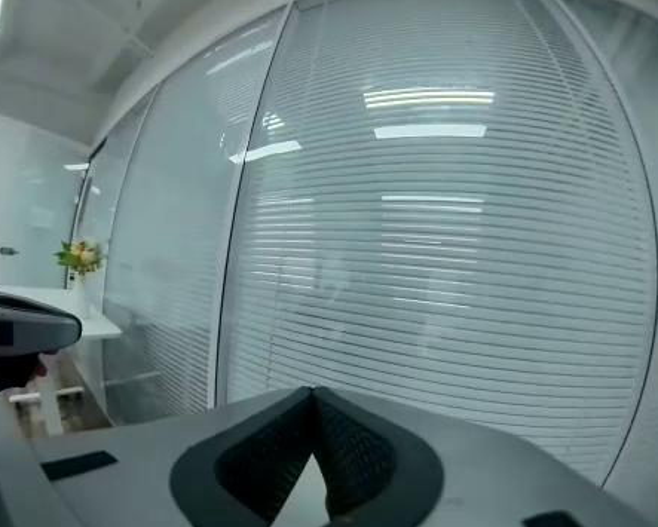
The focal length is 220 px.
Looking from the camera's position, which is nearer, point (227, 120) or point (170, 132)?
point (227, 120)

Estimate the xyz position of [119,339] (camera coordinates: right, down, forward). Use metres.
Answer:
(-1.030, 0.365, 0.822)

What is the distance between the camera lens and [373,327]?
0.40m

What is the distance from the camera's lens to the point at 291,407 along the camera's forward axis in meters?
0.08

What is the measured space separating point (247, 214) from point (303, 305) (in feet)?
0.90

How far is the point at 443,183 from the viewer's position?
1.243 feet

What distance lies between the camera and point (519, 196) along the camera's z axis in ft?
1.06

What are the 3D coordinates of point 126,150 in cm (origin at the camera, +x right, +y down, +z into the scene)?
(-120.2, -69.3, 99.0)

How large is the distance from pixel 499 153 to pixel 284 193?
0.46 m

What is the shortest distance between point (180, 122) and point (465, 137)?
103.3 centimetres

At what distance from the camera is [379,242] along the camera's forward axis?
1.359 ft

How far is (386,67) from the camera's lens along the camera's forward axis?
0.45 meters

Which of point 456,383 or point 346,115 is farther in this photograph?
point 346,115

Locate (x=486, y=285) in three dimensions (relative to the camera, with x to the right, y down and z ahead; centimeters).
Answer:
(26.6, 3.6, 33.5)

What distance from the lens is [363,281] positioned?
0.42 meters

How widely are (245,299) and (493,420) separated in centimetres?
58.4

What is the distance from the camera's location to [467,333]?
1.112ft

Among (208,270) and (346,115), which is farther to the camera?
(208,270)

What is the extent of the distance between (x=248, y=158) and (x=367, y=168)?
340 millimetres

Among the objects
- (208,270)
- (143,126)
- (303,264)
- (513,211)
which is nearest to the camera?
(513,211)

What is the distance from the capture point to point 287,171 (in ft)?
1.69

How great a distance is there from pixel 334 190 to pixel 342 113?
0.20 m

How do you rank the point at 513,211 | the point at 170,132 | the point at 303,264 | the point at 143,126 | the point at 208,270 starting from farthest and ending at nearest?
the point at 143,126 → the point at 170,132 → the point at 208,270 → the point at 303,264 → the point at 513,211
